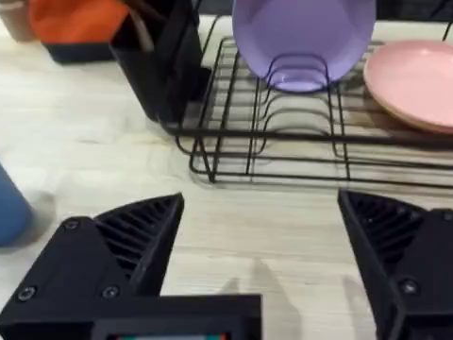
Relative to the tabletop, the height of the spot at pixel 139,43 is 4.1 inches.
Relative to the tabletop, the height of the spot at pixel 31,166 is 0.0 inches.
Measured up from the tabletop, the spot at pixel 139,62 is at 4.7 inches.
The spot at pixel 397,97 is 1.0 inches above the tabletop.
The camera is 12.5 inches above the tabletop.
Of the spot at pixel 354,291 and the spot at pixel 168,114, the spot at pixel 354,291 is lower.
